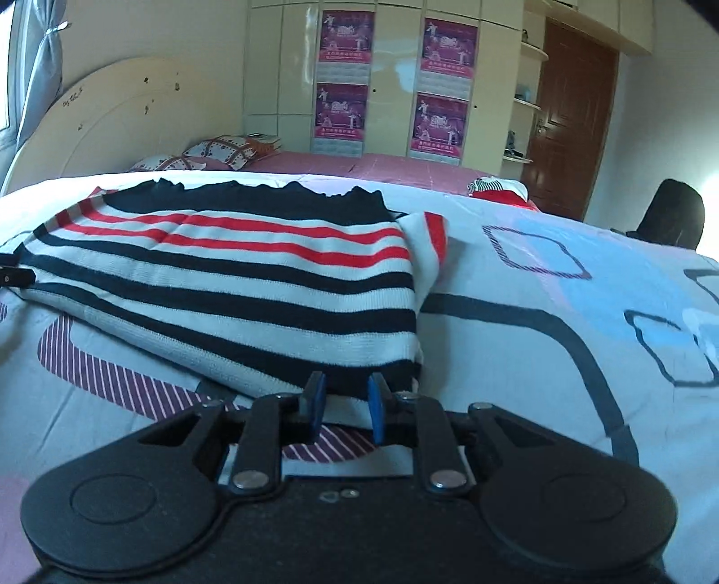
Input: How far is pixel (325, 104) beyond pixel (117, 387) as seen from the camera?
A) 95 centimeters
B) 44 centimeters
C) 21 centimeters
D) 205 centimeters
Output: D) 205 centimeters
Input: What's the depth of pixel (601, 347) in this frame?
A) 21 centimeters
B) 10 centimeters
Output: A) 21 centimeters
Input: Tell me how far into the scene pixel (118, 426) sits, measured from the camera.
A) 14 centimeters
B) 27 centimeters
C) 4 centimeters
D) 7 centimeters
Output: A) 14 centimeters
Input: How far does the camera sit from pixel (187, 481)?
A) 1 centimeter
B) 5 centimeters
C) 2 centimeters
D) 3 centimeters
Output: B) 5 centimeters
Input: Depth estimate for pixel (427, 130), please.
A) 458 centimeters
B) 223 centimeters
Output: B) 223 centimeters
